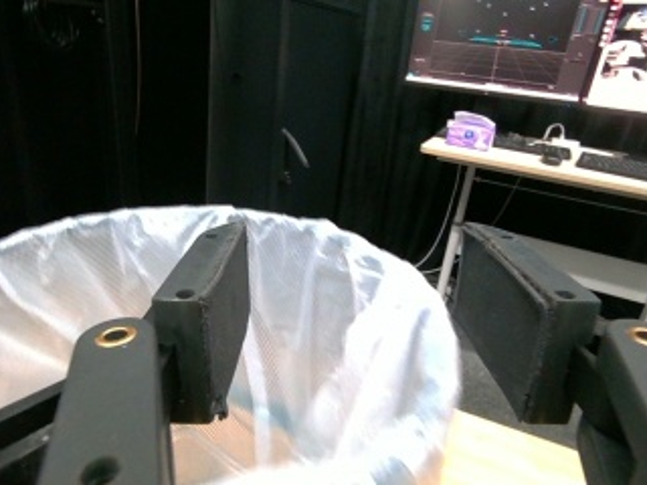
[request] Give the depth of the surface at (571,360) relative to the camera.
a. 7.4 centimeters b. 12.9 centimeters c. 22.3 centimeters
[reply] a
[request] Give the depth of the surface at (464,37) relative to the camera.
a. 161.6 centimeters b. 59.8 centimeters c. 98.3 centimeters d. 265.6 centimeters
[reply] a
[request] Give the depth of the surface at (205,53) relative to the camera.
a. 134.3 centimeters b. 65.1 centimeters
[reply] a
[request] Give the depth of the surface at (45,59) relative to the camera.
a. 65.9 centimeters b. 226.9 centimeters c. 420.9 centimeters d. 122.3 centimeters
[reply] d
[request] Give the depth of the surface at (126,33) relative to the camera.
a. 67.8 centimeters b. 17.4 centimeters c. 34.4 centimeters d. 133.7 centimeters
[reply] d
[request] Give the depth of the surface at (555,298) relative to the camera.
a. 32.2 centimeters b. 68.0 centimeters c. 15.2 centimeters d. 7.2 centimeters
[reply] d
